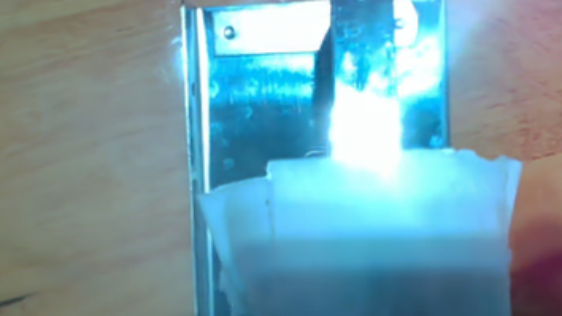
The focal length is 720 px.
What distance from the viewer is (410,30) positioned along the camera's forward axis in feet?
0.938

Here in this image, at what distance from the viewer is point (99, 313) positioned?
0.280 meters

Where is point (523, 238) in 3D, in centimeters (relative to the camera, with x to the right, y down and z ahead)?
(9.6, 3.2, 29.0)

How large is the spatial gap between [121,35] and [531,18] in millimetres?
163

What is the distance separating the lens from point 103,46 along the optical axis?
0.282m

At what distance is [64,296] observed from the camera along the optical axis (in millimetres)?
279

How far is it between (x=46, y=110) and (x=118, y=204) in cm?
4.6

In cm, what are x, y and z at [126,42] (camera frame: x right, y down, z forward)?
(-6.1, -4.6, 28.3)

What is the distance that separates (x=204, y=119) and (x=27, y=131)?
70 millimetres

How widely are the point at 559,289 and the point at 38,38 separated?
0.752 feet

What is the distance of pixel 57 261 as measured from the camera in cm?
27.9

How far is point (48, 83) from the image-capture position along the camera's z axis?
0.281 metres

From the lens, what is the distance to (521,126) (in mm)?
292

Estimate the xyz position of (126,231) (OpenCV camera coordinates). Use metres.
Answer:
(-0.061, 0.029, 0.281)

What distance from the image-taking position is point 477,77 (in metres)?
0.291

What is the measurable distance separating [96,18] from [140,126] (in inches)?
1.81

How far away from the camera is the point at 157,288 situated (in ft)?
0.923
